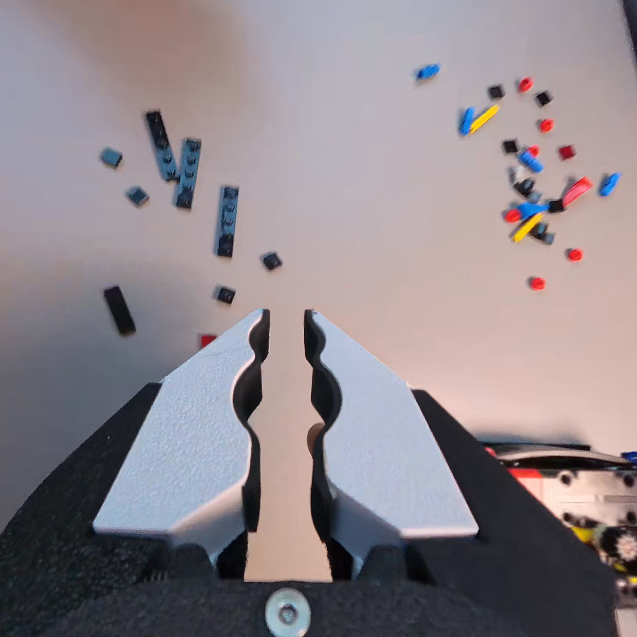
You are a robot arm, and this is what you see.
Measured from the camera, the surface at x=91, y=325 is 186mm away.
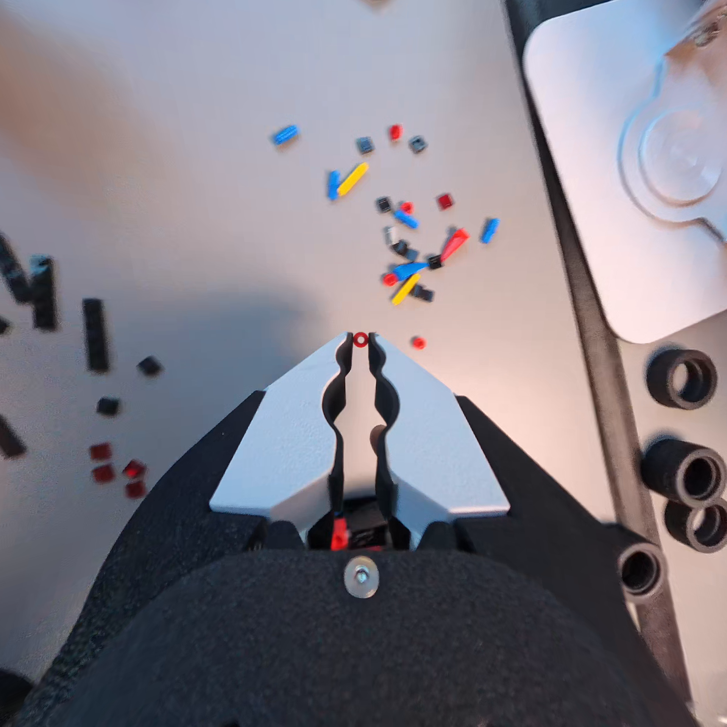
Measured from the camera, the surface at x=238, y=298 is 184mm away.
